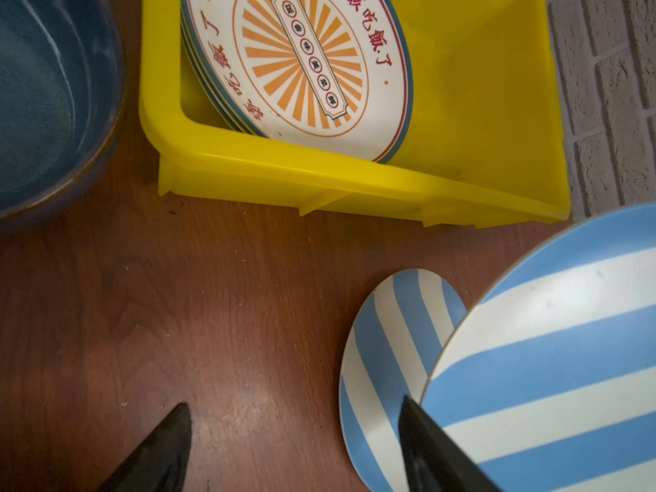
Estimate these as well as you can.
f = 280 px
Gripper needs to face the blue ceramic bowl @ x=18, y=74. What's the shift across and up/down? Roughly is fine.

left: 14 centimeters and up: 10 centimeters

Horizontally speaking, is the blue-striped plate @ x=411, y=311 right of the tool tip? Reply YES or NO.

YES

how far forward must the claw go to be level with the blue-striped plate @ x=411, y=311
Roughly is fine.

17 centimeters

How far forward must the end effector still travel before its fingertips come level with the blue ceramic bowl @ x=18, y=74? Roughly is fine.

11 centimeters

